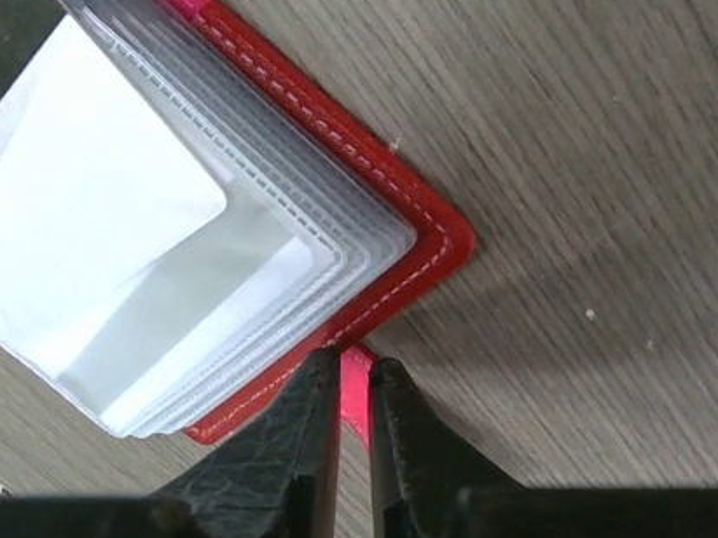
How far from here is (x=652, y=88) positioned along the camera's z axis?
0.335 ft

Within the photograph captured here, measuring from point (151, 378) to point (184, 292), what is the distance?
0.030 m

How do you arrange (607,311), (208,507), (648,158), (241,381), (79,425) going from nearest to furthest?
(208,507), (648,158), (607,311), (241,381), (79,425)

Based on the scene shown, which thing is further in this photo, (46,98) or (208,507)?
(46,98)

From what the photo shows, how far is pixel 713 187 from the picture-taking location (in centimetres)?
10.8

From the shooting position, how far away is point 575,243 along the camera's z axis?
12.2 centimetres

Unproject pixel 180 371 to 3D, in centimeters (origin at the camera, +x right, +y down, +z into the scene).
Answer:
(-3.5, 2.0, 15.0)

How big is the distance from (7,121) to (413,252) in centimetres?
7.0

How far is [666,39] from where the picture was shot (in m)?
0.098

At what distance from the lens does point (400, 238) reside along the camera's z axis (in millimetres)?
122

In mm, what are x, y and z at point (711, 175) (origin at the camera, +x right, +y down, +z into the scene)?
(51, -13, 107)

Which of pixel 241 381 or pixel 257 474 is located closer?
pixel 257 474

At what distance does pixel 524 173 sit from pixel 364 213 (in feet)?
0.084

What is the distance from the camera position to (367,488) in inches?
7.48

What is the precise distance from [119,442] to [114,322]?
82 millimetres

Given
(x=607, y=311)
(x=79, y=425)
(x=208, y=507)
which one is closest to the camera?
(x=208, y=507)

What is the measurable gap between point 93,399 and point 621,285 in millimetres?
114

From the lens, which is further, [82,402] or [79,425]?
[79,425]

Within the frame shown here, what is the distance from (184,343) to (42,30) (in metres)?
0.061

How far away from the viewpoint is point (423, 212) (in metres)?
0.123

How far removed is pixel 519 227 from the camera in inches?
4.87

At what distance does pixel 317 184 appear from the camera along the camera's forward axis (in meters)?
0.117

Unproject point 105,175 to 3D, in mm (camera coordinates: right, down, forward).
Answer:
(-41, -15, 123)
